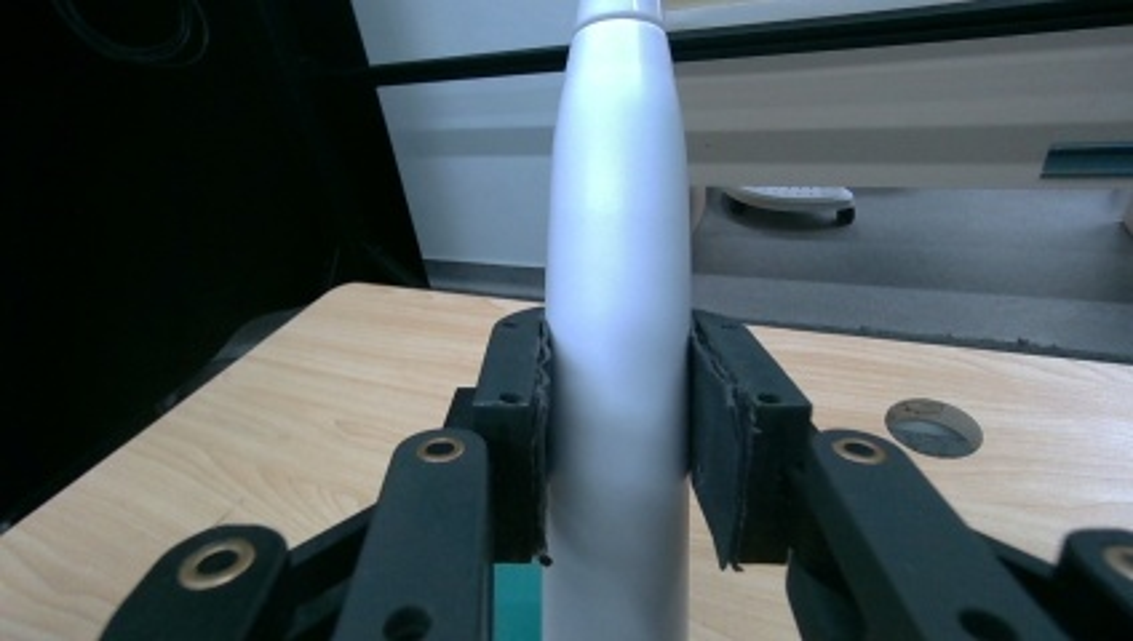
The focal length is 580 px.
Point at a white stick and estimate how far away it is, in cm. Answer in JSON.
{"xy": [618, 268], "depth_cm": 9.3}
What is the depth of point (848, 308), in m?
1.42
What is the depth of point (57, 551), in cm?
36.6
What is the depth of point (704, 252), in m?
1.76
